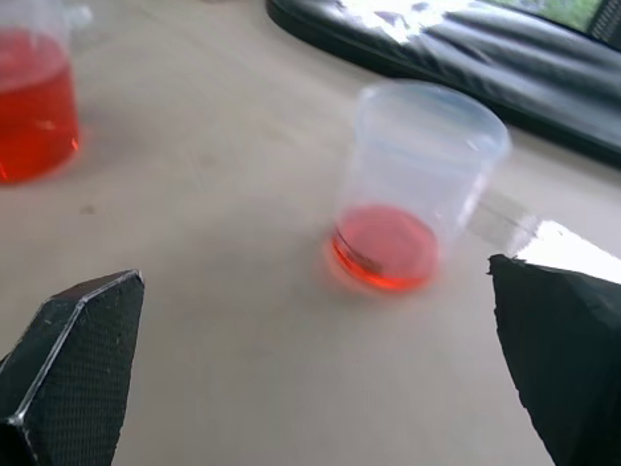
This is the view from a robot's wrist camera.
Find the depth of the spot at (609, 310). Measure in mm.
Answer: 76 mm or so.
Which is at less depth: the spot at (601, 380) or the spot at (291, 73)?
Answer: The spot at (601, 380) is closest.
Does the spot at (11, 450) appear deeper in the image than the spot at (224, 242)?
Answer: No
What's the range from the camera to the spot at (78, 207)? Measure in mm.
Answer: 278 mm from the camera.
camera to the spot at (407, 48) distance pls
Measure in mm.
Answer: Looks like 450 mm.
